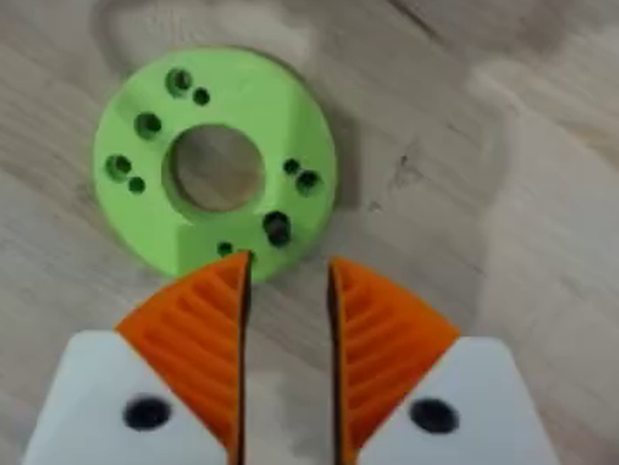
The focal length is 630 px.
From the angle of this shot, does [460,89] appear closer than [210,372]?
No

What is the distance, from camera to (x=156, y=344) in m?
0.136

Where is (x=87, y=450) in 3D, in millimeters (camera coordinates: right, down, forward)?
(-37, 37, 105)

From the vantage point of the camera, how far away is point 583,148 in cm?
25.0

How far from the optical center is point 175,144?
0.232 m

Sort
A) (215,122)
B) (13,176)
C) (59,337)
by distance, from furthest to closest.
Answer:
1. (59,337)
2. (13,176)
3. (215,122)

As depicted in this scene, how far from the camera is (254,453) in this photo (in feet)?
0.963

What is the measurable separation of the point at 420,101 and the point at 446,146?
0.021m

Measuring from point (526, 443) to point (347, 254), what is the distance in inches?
6.06

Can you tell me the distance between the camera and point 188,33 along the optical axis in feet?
0.753

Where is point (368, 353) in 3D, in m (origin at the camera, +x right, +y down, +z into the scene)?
(0.013, 0.026, 0.139)

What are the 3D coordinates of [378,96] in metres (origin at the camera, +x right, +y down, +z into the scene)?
(0.026, -0.051, 0.240)

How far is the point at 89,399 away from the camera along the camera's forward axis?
115mm

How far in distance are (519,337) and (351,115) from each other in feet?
0.398

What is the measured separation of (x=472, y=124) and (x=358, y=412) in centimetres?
15.3

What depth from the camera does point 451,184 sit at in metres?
0.253

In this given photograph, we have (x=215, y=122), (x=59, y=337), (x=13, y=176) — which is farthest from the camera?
(x=59, y=337)

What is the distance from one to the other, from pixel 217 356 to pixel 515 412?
0.060 m

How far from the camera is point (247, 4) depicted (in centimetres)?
22.7

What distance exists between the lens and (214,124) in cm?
23.9

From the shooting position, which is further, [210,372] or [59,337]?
[59,337]

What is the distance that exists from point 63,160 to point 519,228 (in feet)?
0.601

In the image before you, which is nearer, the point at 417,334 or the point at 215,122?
the point at 417,334
